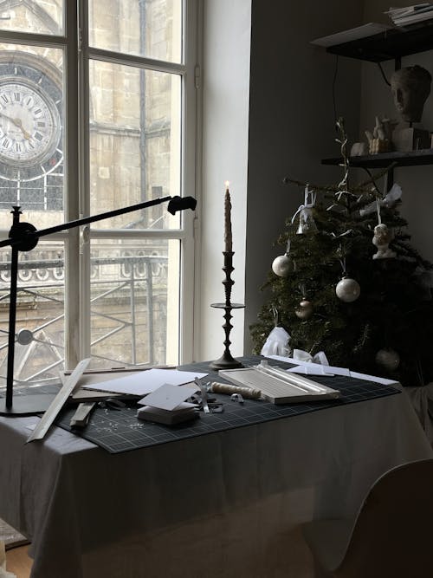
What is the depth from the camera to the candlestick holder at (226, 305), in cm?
201.2
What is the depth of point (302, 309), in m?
2.406
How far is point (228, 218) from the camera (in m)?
1.986
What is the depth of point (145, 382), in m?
1.760
